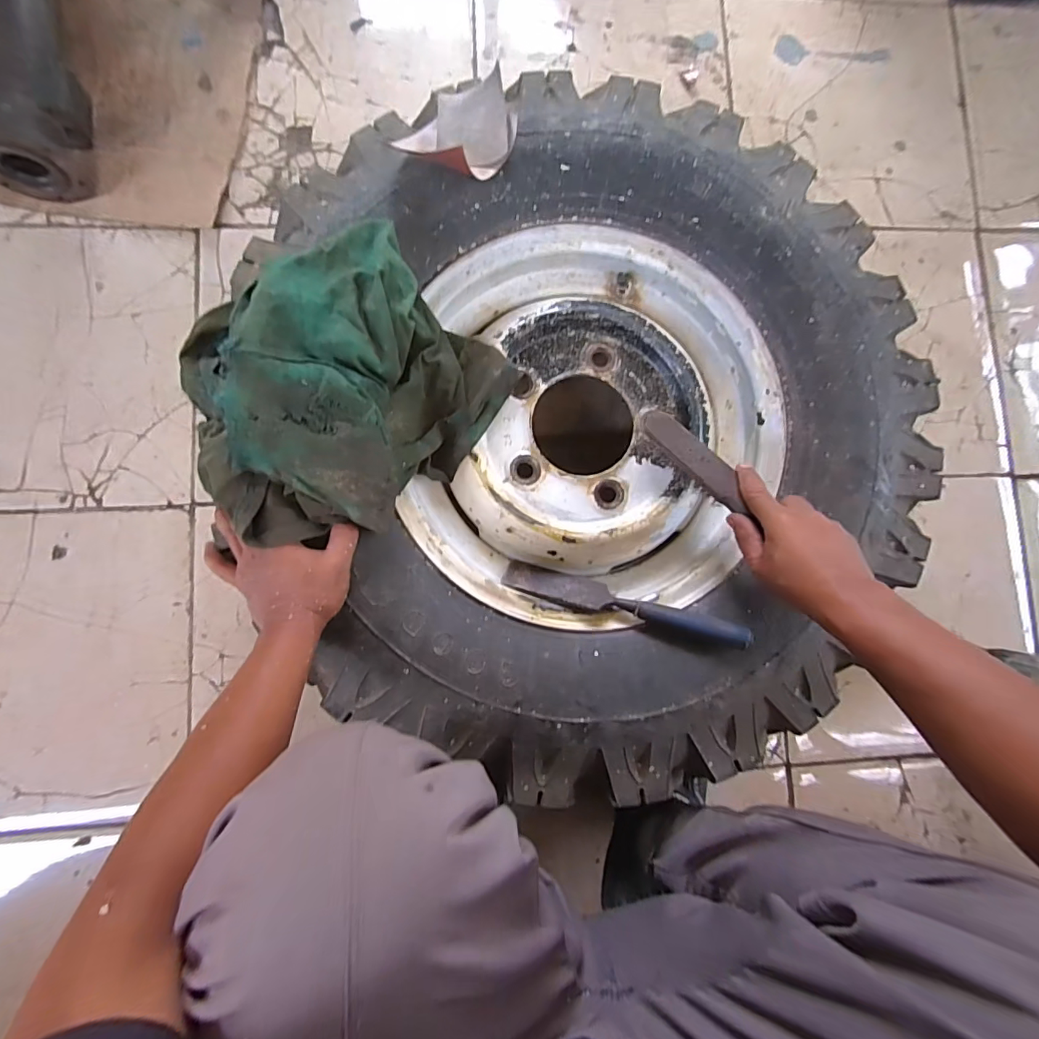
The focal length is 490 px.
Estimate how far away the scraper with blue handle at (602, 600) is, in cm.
49.9
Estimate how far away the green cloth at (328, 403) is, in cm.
46.3
